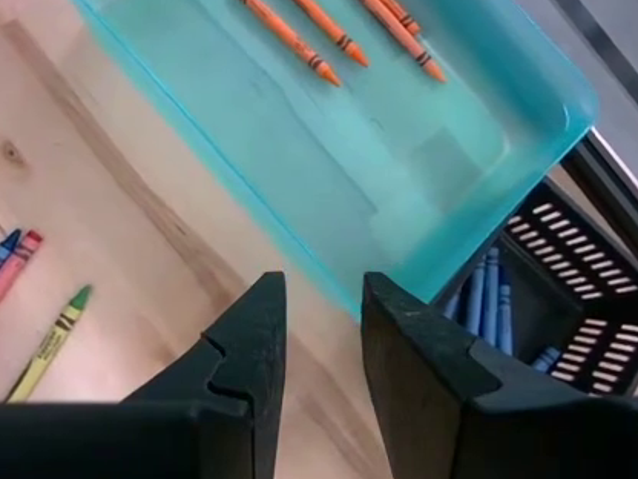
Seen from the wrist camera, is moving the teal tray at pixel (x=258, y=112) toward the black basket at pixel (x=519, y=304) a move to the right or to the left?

right

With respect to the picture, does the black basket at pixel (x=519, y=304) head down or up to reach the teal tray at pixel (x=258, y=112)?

up

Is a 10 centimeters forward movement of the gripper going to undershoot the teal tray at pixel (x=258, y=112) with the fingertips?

Yes.

